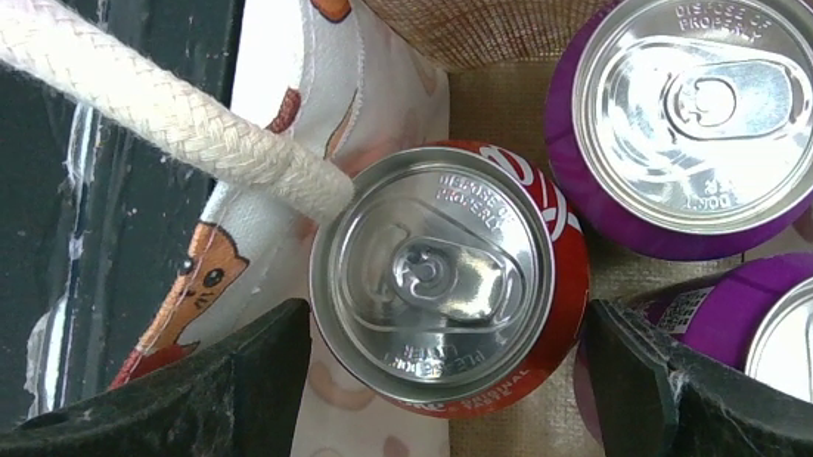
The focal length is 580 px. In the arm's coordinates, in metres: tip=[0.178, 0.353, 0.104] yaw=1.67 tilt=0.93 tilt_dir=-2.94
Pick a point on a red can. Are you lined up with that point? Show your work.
Red can: at (444, 282)
Spot straight below the gripper: (448, 309)
Error right in the picture ≈ 0.004 m
Error up in the picture ≈ 0.008 m
Picture right, in the arm's axes = (cos(yaw), sin(yaw)) = (cos(1.67), sin(1.67)) = (-0.099, 0.995)
Picture up, in the arm's axes = (-sin(yaw), cos(yaw)) = (-0.995, -0.099)
Move = error right * picture right + error up * picture up = 0.004 * (-0.099, 0.995) + 0.008 * (-0.995, -0.099) = (-0.008, 0.003) m
Goal = tip + move = (0.178, 0.353) + (-0.008, 0.003) = (0.170, 0.356) m
Distance to move = sqrt((-0.008)^2 + 0.003^2) = 0.009 m
Lined up (within 0.02 m)? 0.009 < 0.02, so yes
